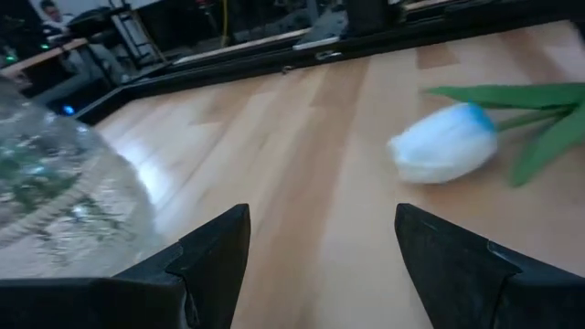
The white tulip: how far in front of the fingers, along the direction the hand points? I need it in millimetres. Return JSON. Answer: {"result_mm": 31}
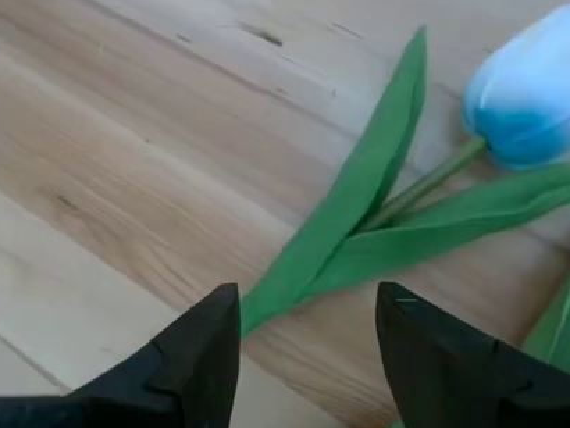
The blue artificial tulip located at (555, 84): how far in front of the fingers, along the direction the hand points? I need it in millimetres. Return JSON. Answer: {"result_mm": 15}
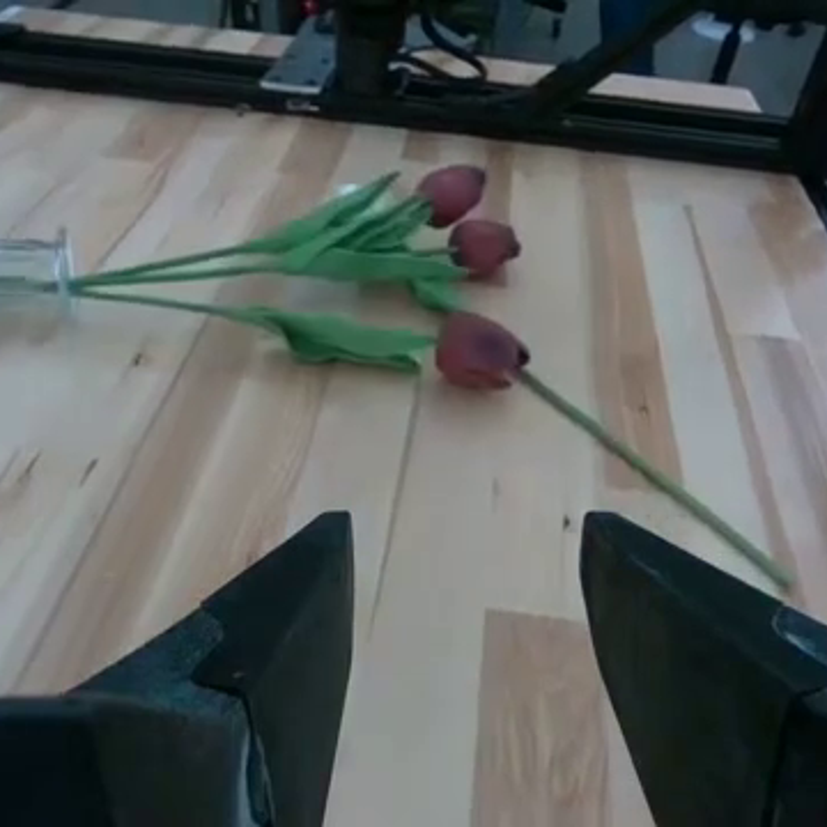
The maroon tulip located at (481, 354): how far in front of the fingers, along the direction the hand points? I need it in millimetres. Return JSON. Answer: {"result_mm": 270}
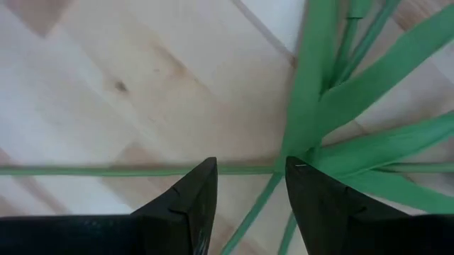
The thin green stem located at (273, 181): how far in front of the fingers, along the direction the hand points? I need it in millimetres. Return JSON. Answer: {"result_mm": 18}
